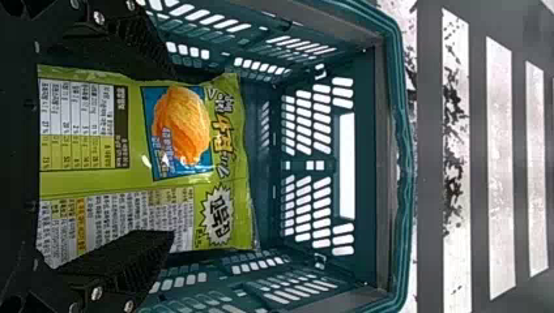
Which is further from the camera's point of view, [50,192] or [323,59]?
[323,59]

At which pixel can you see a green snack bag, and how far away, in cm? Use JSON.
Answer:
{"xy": [162, 181], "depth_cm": 21.2}

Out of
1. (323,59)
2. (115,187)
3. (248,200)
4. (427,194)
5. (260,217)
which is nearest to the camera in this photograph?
(115,187)

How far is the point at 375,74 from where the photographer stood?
208 millimetres

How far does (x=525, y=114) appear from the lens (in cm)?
291.7

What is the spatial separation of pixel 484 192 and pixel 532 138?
1.32 metres

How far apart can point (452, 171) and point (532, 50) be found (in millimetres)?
2203

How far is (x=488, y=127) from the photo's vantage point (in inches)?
94.71

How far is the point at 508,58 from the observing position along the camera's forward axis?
2.71 meters

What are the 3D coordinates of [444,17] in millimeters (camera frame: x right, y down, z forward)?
(1230, -1013, 2058)

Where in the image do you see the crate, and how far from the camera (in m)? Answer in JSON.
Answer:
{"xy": [392, 162], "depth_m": 0.199}

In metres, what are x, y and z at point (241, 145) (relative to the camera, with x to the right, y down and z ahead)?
(-0.034, -0.009, 0.272)

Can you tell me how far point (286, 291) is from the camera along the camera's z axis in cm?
20.3

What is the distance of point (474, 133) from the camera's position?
2.27m

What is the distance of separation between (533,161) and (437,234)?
80.42 inches

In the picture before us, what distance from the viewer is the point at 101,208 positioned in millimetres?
189

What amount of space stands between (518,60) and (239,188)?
3693mm

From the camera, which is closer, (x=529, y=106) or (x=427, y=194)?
(x=427, y=194)

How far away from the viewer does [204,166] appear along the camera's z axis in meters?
0.23
